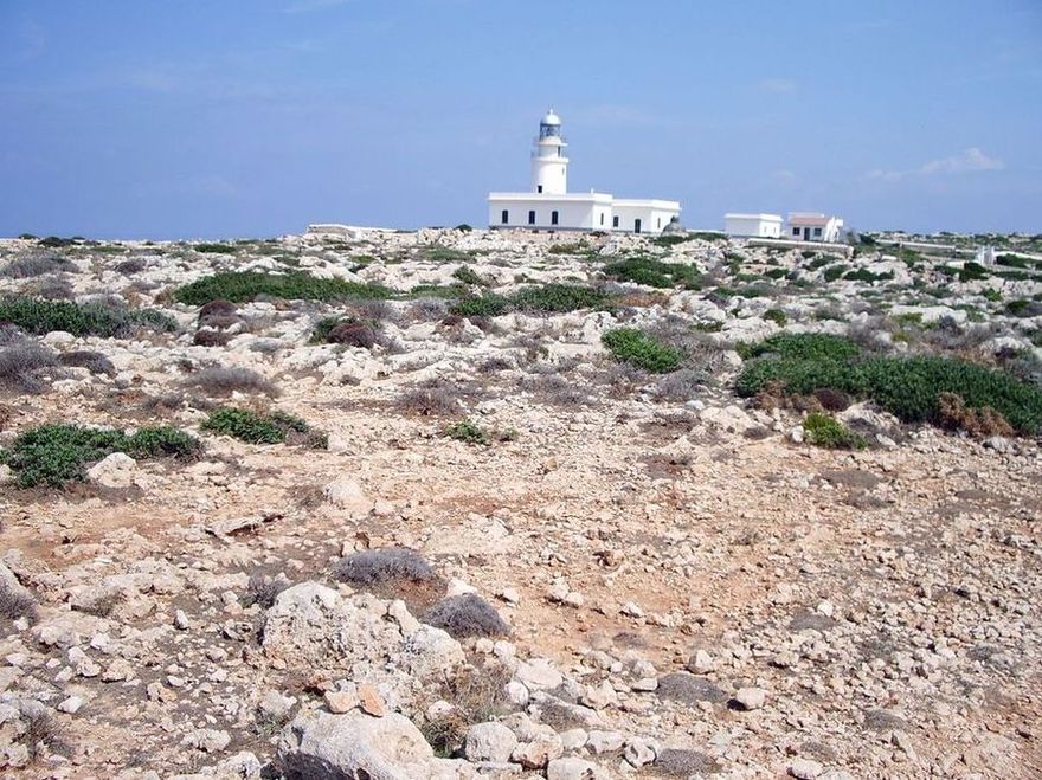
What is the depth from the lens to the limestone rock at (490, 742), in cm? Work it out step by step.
Opposite edges: (464, 742), (518, 742)
Physical span parallel to the image plane ~ 26.1 cm
Apparent span = 518 - 464 = 54 px
Focal length ~ 910 px
Depth = focal length * physical span / apparent span = 910 * 26.1 / 54 = 439.8 cm
